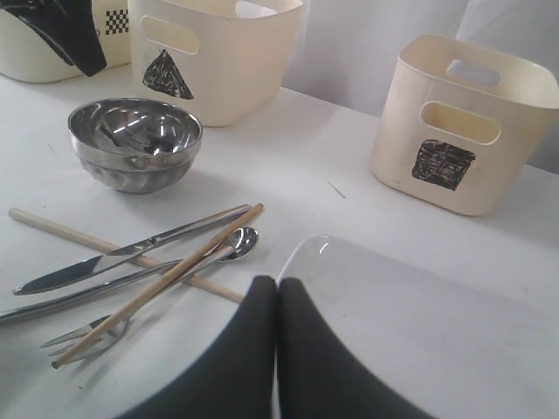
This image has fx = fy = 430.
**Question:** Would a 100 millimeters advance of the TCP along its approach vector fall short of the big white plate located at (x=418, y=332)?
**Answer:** Yes

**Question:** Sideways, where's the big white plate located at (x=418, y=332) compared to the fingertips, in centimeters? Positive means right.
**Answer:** 11.3

